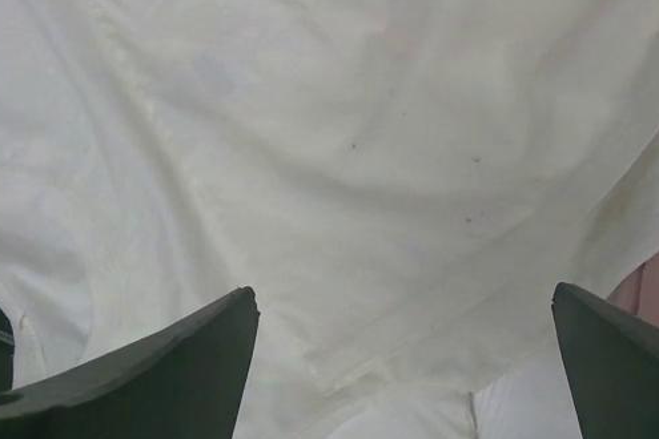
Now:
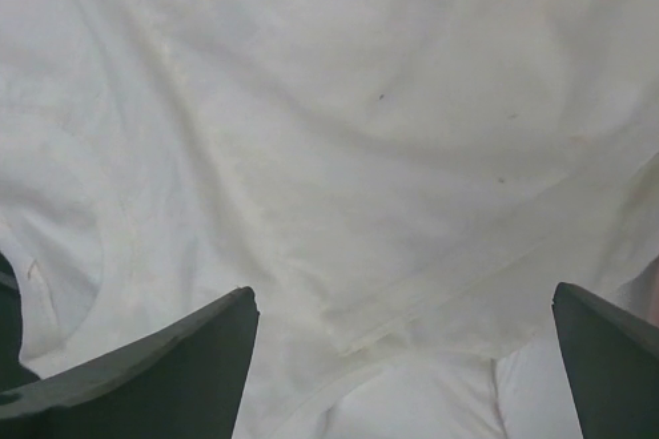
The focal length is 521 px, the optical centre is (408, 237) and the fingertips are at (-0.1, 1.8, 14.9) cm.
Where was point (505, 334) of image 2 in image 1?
[481, 367]
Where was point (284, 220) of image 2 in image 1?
[266, 265]
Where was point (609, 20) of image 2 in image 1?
[558, 71]
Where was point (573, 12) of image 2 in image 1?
[525, 65]
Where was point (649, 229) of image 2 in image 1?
[609, 261]
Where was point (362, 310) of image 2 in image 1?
[343, 349]
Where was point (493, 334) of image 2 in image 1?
[470, 368]
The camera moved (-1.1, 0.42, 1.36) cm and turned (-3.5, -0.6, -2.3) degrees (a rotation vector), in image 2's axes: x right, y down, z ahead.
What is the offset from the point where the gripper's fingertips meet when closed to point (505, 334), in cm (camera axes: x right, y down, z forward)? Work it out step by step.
Same point in image 1: (481, 367)
Lens distortion: small
With the camera's turn undone = (481, 367) rotated by (3.5, 0.6, 2.3) degrees = (481, 337)
Parallax in x = 481 - 505 = -24 px
Pixels from centre = 481 - 408 = 73 px
Depth = (focal length × move right - pixels from centre × move ahead) / parallax = (521 × (-1.1) - 73 × 1.36) / (-24) = (-573.1 - 99.28) / (-24) = -672.38 / (-24) = 28.0 cm
Right of the camera = (x - centre x) × depth / focal length = (505 - 408) × 28.0 / 521 = 5.2 cm
Down from the camera = (y - centre y) × depth / focal length = (334 - 237) × 28.0 / 521 = 5.2 cm
From the fingertips = (right, down, depth) - fingertips = (5.2, 5.2, 28.0) - (-0.1, 1.8, 14.9) = (5.3, 3.4, 13.1) cm
Between the fingers? no
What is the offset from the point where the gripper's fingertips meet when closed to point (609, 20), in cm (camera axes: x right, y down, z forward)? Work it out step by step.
Same point in image 1: (558, 71)
Lens distortion: small
With the camera's turn undone = (558, 71) rotated by (3.5, 0.6, 2.3) degrees = (575, 41)
Parallax in x = 575 - 609 = -34 px
Pixels from centre = 575 - 408 = 167 px
Depth = (focal length × move right - pixels from centre × move ahead) / parallax = (521 × (-1.1) - 167 × 1.36) / (-34) = (-573.1 - 227.12) / (-34) = -800.22 / (-34) = 23.5 cm
Right of the camera = (x - centre x) × depth / focal length = (609 - 408) × 23.5 / 521 = 9.1 cm
Down from the camera = (y - centre y) × depth / focal length = (20 - 237) × 23.5 / 521 = -9.8 cm
From the fingertips = (right, down, depth) - fingertips = (9.1, -9.8, 23.5) - (-0.1, 1.8, 14.9) = (9.2, -11.6, 8.6) cm
Between the fingers? no
